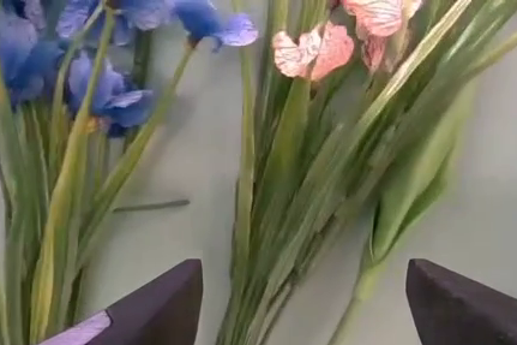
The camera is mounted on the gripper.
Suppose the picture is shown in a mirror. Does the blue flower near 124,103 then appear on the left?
no
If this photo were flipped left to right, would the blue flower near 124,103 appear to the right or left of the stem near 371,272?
right
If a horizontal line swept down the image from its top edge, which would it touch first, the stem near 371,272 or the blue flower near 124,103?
the blue flower
